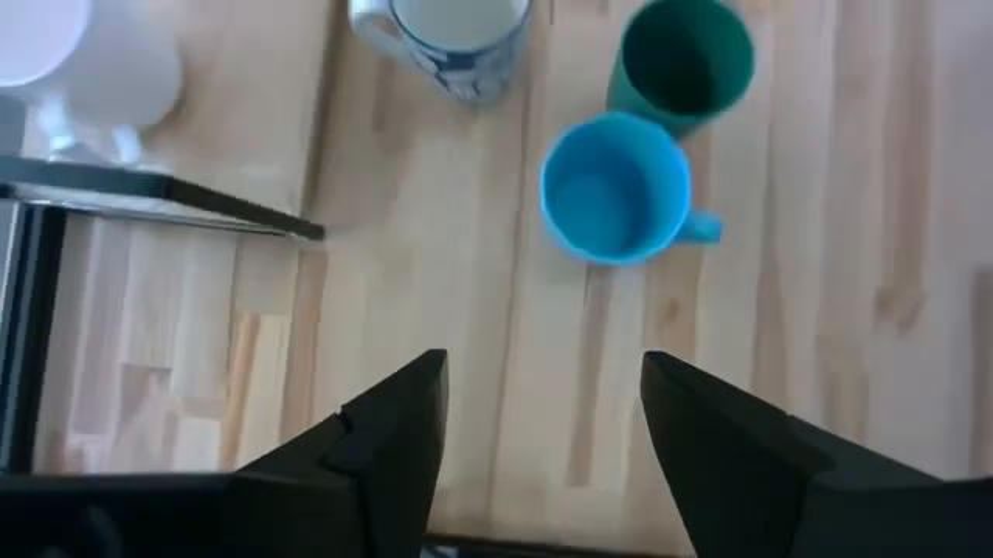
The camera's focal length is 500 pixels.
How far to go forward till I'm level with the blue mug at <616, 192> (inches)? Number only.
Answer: 11.1
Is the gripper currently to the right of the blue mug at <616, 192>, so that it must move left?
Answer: no
